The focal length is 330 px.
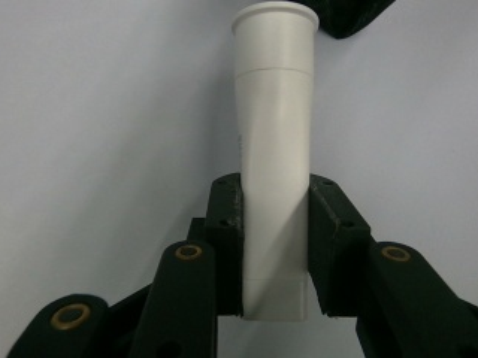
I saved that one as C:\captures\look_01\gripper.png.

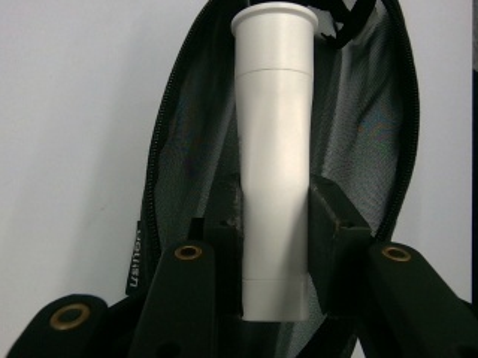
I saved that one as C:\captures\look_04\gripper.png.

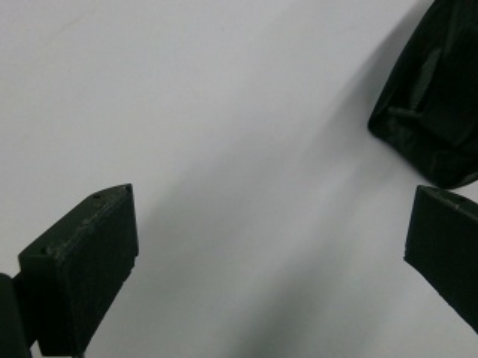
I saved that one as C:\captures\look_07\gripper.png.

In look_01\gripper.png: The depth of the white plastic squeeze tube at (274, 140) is 9 centimetres.
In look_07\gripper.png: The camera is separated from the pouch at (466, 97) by 13 centimetres.
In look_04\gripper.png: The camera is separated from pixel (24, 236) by 17 centimetres.
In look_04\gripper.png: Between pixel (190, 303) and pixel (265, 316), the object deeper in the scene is pixel (265, 316).
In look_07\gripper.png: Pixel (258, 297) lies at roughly 16 centimetres from the camera.
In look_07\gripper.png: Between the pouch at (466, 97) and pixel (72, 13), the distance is 26 centimetres.
